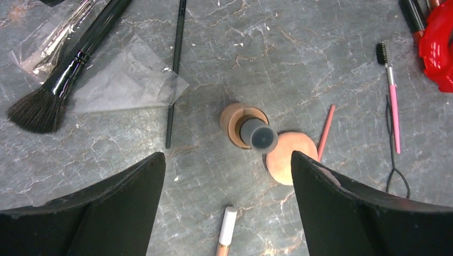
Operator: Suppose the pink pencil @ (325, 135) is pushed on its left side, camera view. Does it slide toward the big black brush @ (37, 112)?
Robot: no
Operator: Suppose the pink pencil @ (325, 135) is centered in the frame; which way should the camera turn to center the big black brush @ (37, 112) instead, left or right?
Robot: left
